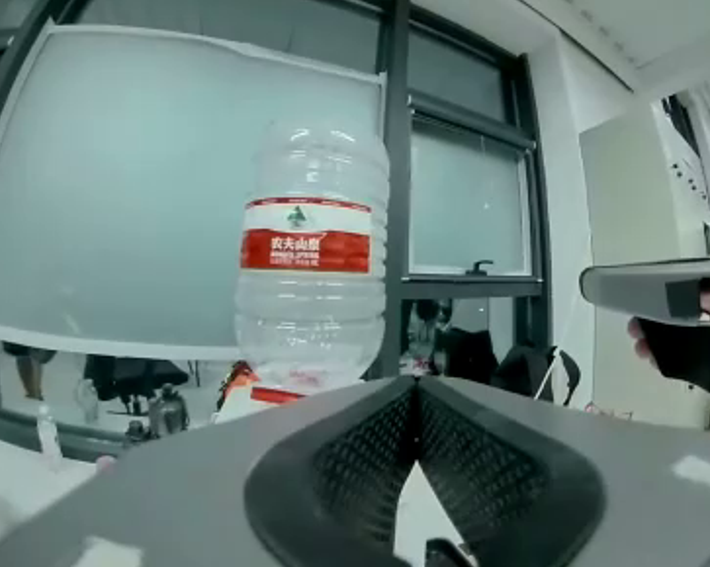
What's farther from the viewpoint: the spot at (441, 100) or the spot at (265, 135)? Return JSON. Answer: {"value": "spot at (441, 100)"}
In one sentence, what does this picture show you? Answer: It shows a big transparent water bottle by a window, seen over a gripper with black fingers, with part of a hand at the right.
How far does the camera sit from the bottle near (308, 262) in cm? Return JSON. Answer: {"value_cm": 38.6}
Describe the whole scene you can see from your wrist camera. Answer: A large clear plastic water bottle with a red and white label stands in front of a dark-framed window with frosted panes. Black textured gripper fingers fill the lower part of the view, and at the right edge a hand is next to a grey object. Smaller bottles and some dark items can be seen low on the left.
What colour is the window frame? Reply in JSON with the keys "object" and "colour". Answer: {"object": "window frame", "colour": "dark grey"}
At what distance from the camera does the spot at (556, 366) appear in cm? Return JSON. Answer: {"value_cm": 98.3}
